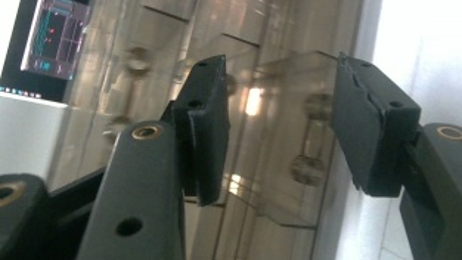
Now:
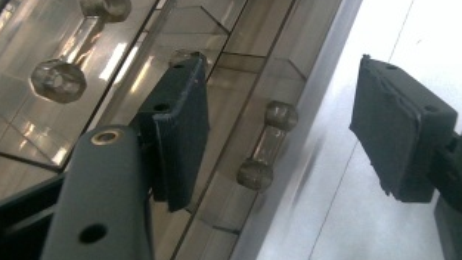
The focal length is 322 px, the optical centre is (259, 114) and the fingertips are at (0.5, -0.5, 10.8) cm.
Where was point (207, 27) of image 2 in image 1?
[235, 49]
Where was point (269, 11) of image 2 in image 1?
[301, 10]
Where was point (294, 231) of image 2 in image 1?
[364, 219]
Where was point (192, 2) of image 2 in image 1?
[215, 33]
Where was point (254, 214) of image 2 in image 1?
[328, 209]
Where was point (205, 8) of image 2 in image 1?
[228, 33]
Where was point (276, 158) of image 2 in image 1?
[324, 150]
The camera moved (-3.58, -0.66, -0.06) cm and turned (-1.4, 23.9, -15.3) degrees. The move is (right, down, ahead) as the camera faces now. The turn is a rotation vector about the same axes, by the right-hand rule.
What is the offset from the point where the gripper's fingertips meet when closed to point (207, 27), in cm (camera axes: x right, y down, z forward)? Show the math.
In image 1: (235, 49)
Lens distortion: small
With the camera's turn undone = (235, 49) rotated by (1.4, -23.9, 15.3) degrees = (111, 9)
Shift in x = 111 - 207 = -96 px
Pixels from centre = 111 - 259 = -148 px
Depth = (focal length * move right - pixels from centre * move ahead) / shift = (322 * (-3.58) - (-148) * (-0.06)) / (-96) = (-1152.76 - 8.88) / (-96) = -1161.64 / (-96) = 12.1 cm
Right of the camera = (x - centre x) * depth / focal length = (207 - 259) * 12.1 / 322 = -2.0 cm
Down from the camera = (y - centre y) * depth / focal length = (27 - 114) * 12.1 / 322 = -3.3 cm
From the fingertips = (right, down, depth) - fingertips = (-2.0, -3.3, 12.1) - (0.5, -0.5, 10.8) = (-2.5, -2.8, 1.3) cm
Between the fingers? no
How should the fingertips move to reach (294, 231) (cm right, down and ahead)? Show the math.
In image 1: (364, 219)
Lens distortion: small
With the camera's turn undone = (364, 219) rotated by (1.4, -23.9, 15.3) degrees = (198, 213)
Shift in x = 198 - 294 = -96 px
Pixels from centre = 198 - 259 = -61 px
Depth = (focal length * move right - pixels from centre * move ahead) / shift = (322 * (-3.58) - (-61) * (-0.06)) / (-96) = (-1152.76 - 3.66) / (-96) = -1156.42 / (-96) = 12.0 cm
Right of the camera = (x - centre x) * depth / focal length = (294 - 259) * 12.0 / 322 = 1.3 cm
Down from the camera = (y - centre y) * depth / focal length = (231 - 114) * 12.0 / 322 = 4.4 cm
From the fingertips = (right, down, depth) - fingertips = (1.3, 4.4, 12.0) - (0.5, -0.5, 10.8) = (0.8, 4.9, 1.2) cm
Between the fingers? no
